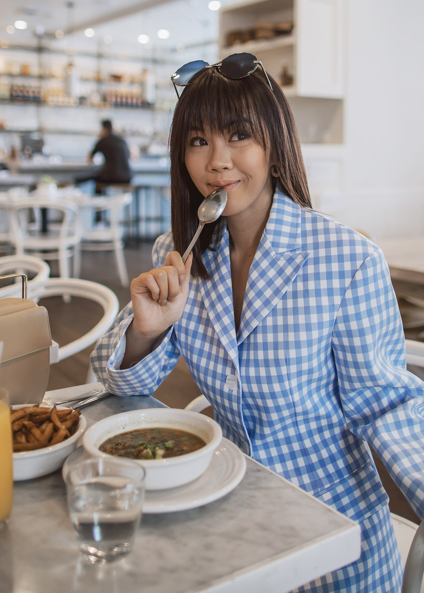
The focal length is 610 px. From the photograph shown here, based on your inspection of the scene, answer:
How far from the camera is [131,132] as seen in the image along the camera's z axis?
11.0 m

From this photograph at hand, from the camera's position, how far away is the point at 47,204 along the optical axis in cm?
507

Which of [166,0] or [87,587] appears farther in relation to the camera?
[166,0]

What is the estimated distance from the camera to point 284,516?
0.71 metres

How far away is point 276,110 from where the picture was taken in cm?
109

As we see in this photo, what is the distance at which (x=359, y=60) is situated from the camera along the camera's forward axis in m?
4.44

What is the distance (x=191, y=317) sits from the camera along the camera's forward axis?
1167mm

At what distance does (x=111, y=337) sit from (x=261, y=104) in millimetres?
502

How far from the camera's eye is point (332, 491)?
3.48ft

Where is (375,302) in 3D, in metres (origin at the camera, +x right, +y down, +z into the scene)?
(0.27, 0.01, 1.01)

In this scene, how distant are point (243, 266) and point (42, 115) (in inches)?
402

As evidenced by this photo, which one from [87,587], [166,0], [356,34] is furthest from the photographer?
[166,0]

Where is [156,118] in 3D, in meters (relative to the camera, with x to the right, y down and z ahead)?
(-1.07, -3.45, 11.57)

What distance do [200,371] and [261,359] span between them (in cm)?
14

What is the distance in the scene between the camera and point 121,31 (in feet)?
34.4

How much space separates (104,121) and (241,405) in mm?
7579

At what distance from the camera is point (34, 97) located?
10.1 meters

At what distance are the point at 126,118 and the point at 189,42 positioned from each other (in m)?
1.91

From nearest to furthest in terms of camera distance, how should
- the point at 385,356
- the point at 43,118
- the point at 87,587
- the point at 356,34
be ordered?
the point at 87,587 → the point at 385,356 → the point at 356,34 → the point at 43,118

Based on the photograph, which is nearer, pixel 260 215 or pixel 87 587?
pixel 87 587

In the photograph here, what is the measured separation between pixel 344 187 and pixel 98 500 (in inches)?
164

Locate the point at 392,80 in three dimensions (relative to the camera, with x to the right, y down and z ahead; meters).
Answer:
(1.43, -1.71, 4.66)
